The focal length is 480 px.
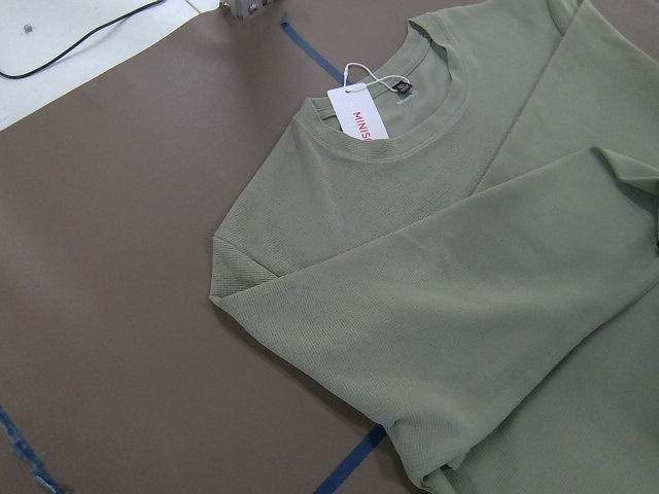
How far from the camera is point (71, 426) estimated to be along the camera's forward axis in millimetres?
330

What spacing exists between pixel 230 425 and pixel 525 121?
39.0 cm

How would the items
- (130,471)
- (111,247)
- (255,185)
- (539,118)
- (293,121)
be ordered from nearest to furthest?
1. (130,471)
2. (111,247)
3. (255,185)
4. (293,121)
5. (539,118)

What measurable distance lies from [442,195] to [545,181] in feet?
0.332

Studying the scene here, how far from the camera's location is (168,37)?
0.474 meters

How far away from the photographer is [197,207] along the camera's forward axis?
406mm

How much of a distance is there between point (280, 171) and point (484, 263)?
0.195 metres

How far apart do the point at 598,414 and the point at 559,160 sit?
0.233m

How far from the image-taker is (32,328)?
13.88 inches

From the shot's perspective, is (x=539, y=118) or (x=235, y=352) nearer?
(x=235, y=352)

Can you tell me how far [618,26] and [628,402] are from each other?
431 millimetres

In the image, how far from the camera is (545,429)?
362 mm

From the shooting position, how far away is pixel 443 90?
486 millimetres

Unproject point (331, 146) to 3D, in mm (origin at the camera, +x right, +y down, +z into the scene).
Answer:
(1, -95, 441)

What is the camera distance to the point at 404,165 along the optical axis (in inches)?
17.46

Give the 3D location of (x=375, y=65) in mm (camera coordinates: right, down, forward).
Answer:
(46, -189, 490)

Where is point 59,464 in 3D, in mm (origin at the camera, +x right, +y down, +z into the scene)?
(-182, 145, 320)

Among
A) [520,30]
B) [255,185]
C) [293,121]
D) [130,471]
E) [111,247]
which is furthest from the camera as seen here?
[520,30]

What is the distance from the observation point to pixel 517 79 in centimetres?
50.1

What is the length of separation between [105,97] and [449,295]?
0.355m

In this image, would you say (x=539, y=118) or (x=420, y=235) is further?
(x=539, y=118)

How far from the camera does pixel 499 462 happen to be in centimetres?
35.0

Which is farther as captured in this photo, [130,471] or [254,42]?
[254,42]
